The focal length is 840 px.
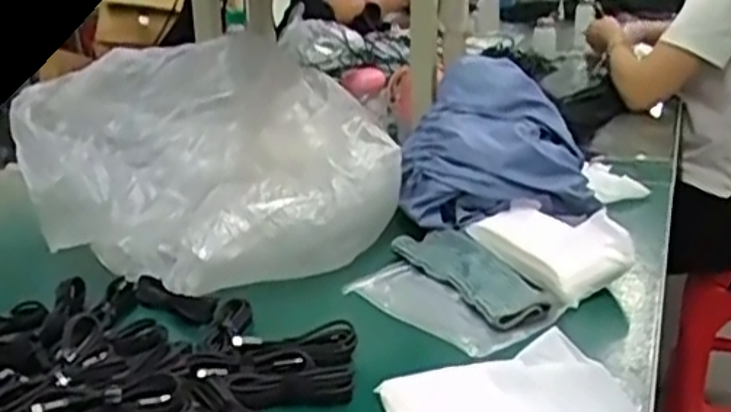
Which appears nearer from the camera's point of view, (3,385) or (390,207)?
(3,385)

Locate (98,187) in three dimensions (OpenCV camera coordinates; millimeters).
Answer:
(-296, -21, 936)

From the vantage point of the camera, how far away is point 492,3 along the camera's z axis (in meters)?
2.029

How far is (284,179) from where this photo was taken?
902mm

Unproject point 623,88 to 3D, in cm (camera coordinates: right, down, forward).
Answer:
(48.5, -22.1, 158.3)

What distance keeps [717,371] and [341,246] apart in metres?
1.421

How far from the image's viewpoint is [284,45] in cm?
187.7

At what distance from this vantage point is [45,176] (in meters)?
0.906

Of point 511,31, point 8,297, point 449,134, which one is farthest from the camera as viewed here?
point 8,297

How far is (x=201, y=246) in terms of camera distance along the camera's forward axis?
0.836 m

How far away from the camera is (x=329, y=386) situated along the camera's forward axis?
2.313 ft

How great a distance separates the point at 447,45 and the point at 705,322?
87.0cm

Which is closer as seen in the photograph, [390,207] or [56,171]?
[56,171]

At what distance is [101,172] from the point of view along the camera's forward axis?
95.3 centimetres

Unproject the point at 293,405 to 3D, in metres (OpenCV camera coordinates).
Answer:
(-0.059, 0.162, 0.685)

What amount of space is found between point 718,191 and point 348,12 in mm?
1157

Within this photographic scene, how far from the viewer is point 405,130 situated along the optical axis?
1.213 m

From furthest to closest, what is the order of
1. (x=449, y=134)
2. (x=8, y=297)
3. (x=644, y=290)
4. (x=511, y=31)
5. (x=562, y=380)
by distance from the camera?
(x=8, y=297) → (x=511, y=31) → (x=449, y=134) → (x=644, y=290) → (x=562, y=380)

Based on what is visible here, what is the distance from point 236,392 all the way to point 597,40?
1145 mm

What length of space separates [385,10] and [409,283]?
4.840 feet

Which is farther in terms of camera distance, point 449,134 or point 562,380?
point 449,134

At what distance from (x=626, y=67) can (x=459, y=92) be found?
62.1cm

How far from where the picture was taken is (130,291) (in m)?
0.878
